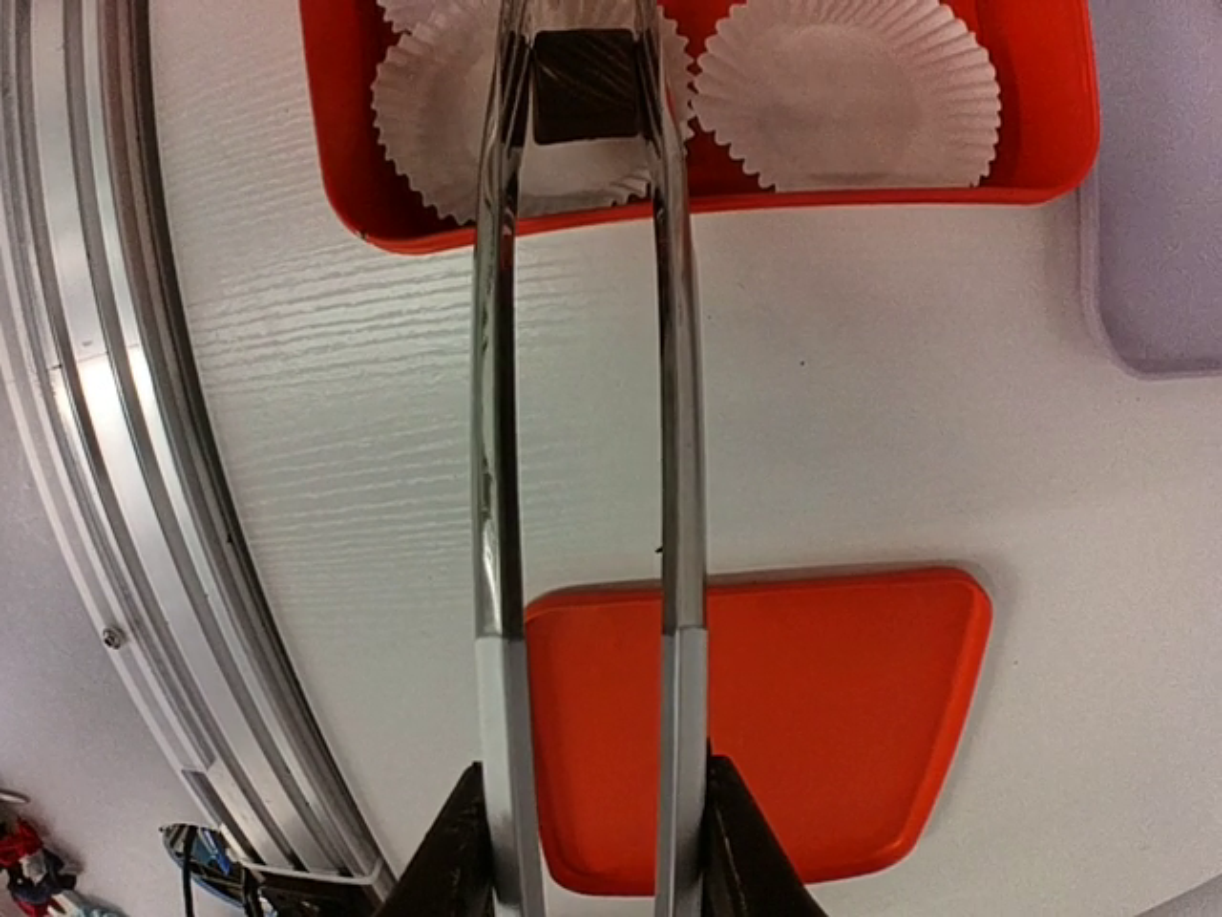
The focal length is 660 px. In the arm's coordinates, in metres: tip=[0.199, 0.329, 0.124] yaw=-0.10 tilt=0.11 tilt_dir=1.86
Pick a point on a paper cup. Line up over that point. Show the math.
Paper cup: at (829, 94)
Spot straight below the gripper: (608, 484)
Error right in the image: about 0.065 m
Error up in the image: about 0.122 m
Image right, in the arm's axes = (cos(yaw), sin(yaw)) = (cos(-0.10), sin(-0.10)) = (0.995, -0.100)
Image up, in the arm's axes = (-sin(yaw), cos(yaw)) = (0.100, 0.995)
Move = error right * image right + error up * image up = 0.065 * (0.995, -0.100) + 0.122 * (0.100, 0.995) = (0.077, 0.115) m
New position = tip + move = (0.199, 0.329) + (0.077, 0.115) = (0.276, 0.444) m
Distance to move = sqrt(0.077^2 + 0.115^2) = 0.138 m
Lined up to begin with (within 0.02 m)? 0.138 >= 0.02, so no
